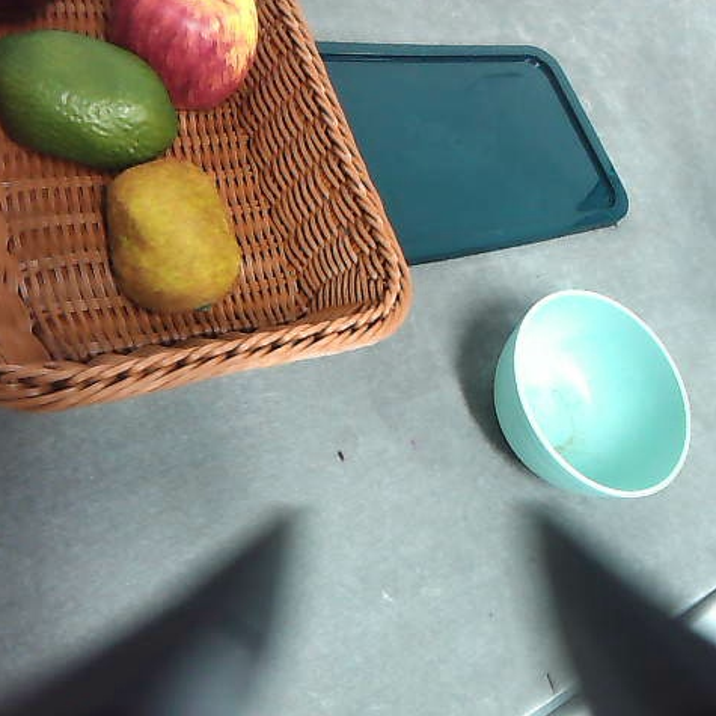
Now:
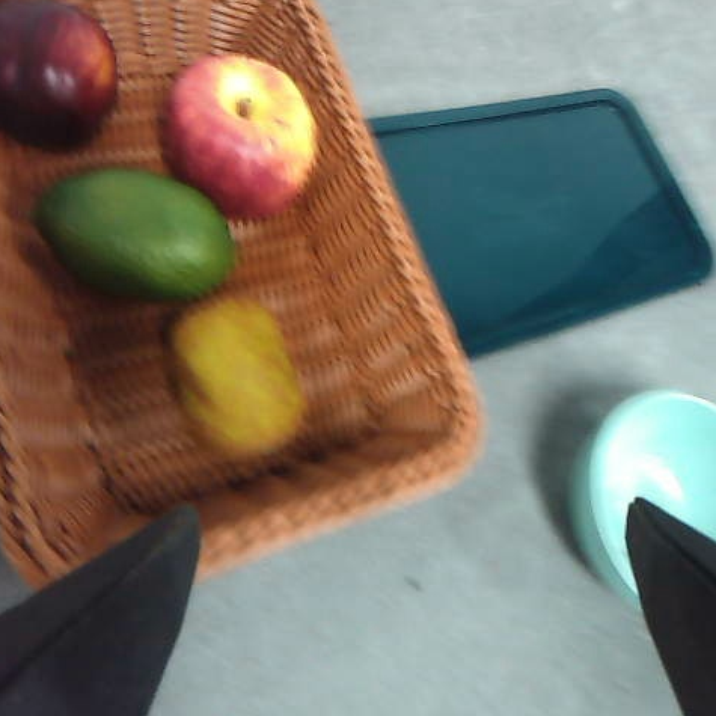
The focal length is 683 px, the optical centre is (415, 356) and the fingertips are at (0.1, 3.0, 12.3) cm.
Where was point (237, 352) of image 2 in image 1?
[175, 201]
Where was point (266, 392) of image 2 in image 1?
[202, 242]
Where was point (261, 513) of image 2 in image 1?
[194, 344]
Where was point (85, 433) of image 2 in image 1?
[18, 282]
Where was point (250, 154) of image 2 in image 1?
[198, 29]
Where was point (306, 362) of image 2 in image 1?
[244, 248]
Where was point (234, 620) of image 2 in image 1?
[159, 471]
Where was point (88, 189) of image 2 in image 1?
[34, 40]
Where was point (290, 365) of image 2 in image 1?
[227, 227]
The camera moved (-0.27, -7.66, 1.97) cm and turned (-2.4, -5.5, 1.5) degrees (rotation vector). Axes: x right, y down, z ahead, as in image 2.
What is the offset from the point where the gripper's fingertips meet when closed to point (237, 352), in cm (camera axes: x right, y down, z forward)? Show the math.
Match in image 1: (175, 201)
Lens distortion: small
Without the rotation = (175, 201) rotated by (2.4, 5.5, -1.5) degrees = (240, 181)
Shift in y = 181 - 352 = -171 px
Pixels from centre = 181 - 356 = -175 px
Depth = (focal length * move down - pixels from centre * move ahead) / shift = (683 * (-7.66) - (-175) * 1.97) / (-171) = (-5231.78 - (-344.75)) / (-171) = -4887.03 / (-171) = 28.6 cm
Right of the camera = (x - centre x) * depth / focal length = (237 - 415) * 28.6 / 683 = -7.5 cm
Down from the camera = (y - centre y) * depth / focal length = (352 - 356) * 28.6 / 683 = -0.2 cm
From the fingertips = (right, down, depth) - fingertips = (-7.5, -0.2, 28.6) - (0.1, 3.0, 12.3) = (-7.6, -3.2, 16.3) cm
Between the fingers? no
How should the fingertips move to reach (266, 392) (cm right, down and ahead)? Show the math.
Match in image 1: (202, 242)
Lens distortion: small
Without the rotation = (202, 242) rotated by (2.4, 5.5, -1.5) degrees = (268, 220)
Shift in y = 220 - 392 = -172 px
Pixels from centre = 220 - 356 = -136 px
Depth = (focal length * move down - pixels from centre * move ahead) / shift = (683 * (-7.66) - (-136) * 1.97) / (-172) = (-5231.78 - (-267.92)) / (-172) = -4963.86 / (-172) = 28.9 cm
Right of the camera = (x - centre x) * depth / focal length = (266 - 415) * 28.9 / 683 = -6.3 cm
Down from the camera = (y - centre y) * depth / focal length = (392 - 356) * 28.9 / 683 = 1.5 cm
From the fingertips = (right, down, depth) - fingertips = (-6.3, 1.5, 28.9) - (0.1, 3.0, 12.3) = (-6.4, -1.5, 16.6) cm
Between the fingers? no
